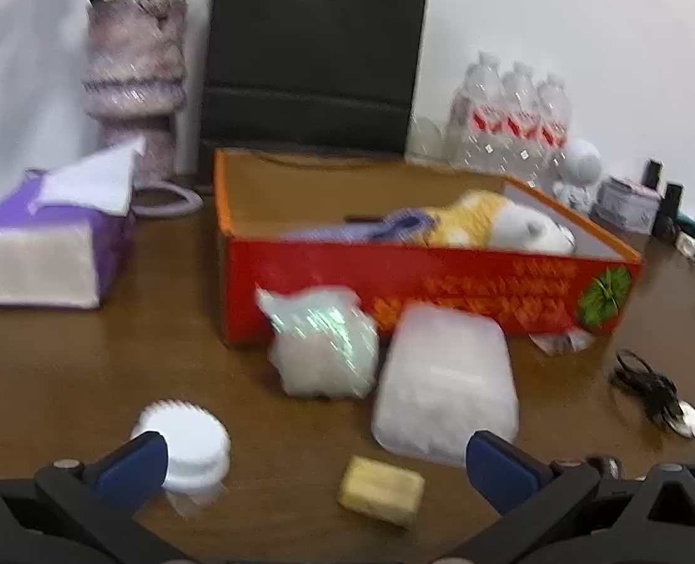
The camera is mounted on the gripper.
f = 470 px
I'd like the distance from the camera to the white wipes pack at (446, 387).
[A] 99 mm [B] 200 mm [C] 24 mm [D] 49 mm
B

How distant is the yellow block at (383, 490) from the purple tissue pack at (45, 244)?
[A] 143 mm [B] 248 mm
B

Quick one: the yellow-white plush toy at (495, 220) nearer the lens than the red cardboard box at (422, 281)?
[A] Yes [B] No
B

How far is the surface at (443, 390) from me, looking through this camera?
[A] 99 mm [B] 199 mm
B

Can you estimate how far the white wipes pack at (446, 387) is from the surface at (443, 390)?
2 mm

Depth reading at the black paper bag at (315, 49)?
[A] 775 mm [B] 324 mm [C] 501 mm
C

Which one is more distant from the lens: the white round lid at (188, 451) or the purple tissue pack at (45, 244)?
[A] the purple tissue pack [B] the white round lid
A

